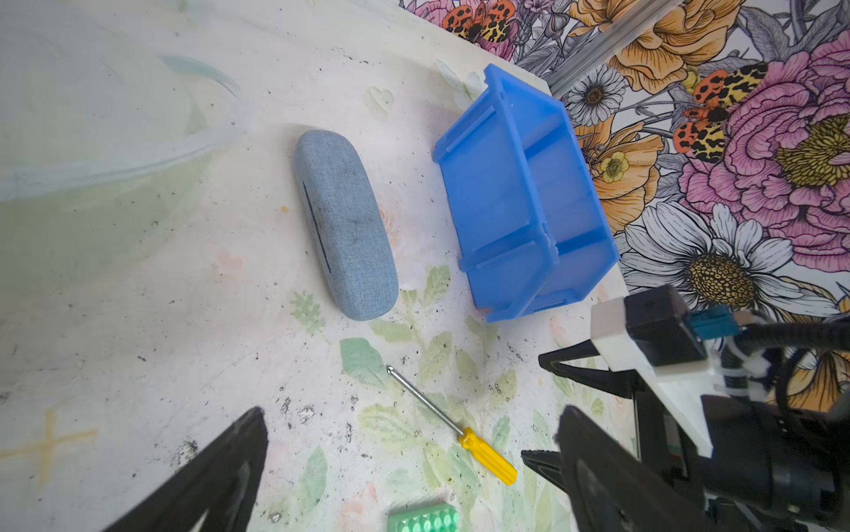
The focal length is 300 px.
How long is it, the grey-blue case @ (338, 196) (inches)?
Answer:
6.1
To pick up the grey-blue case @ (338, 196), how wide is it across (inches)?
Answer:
2.3
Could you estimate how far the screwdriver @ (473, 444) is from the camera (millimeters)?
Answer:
273
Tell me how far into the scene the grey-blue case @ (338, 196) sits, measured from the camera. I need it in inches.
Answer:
9.4
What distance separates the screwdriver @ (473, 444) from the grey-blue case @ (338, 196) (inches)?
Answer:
9.4
